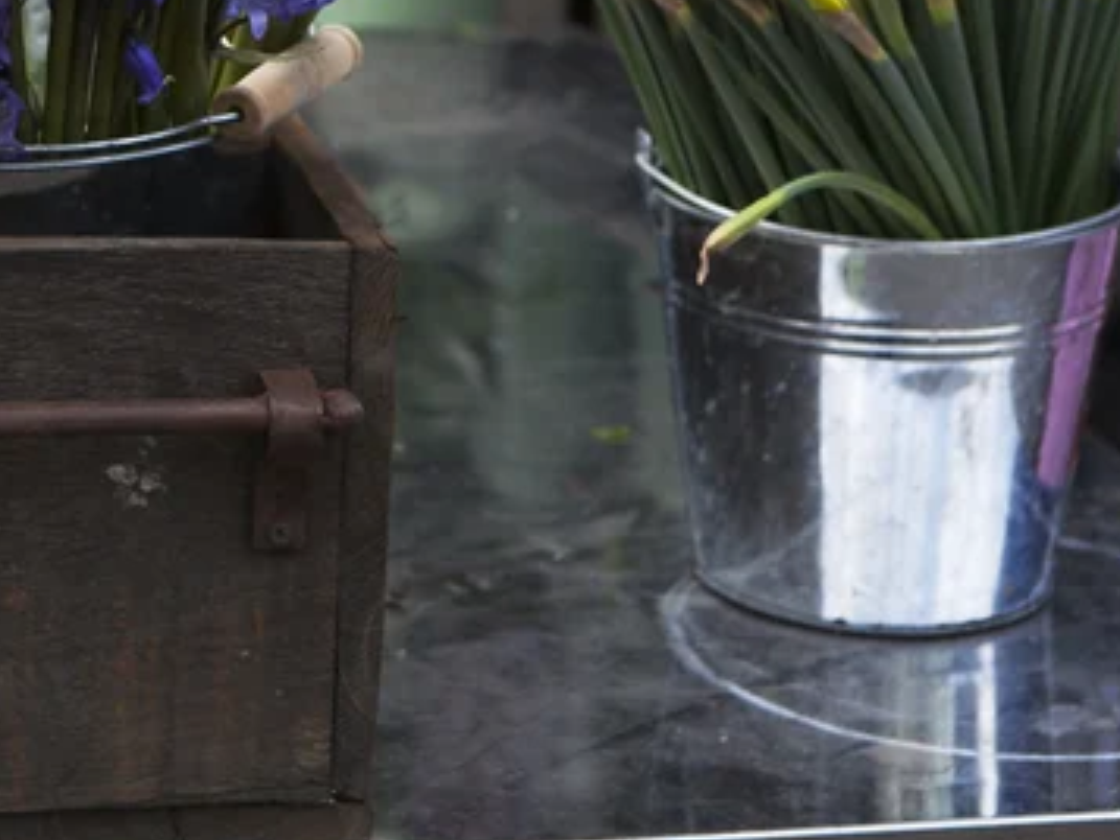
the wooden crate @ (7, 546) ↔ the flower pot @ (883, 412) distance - 0.34 metres.
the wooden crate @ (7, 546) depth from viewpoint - 1.51 metres.
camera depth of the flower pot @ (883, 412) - 1.68 metres.
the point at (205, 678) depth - 1.52 metres.
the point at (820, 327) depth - 1.67 metres.
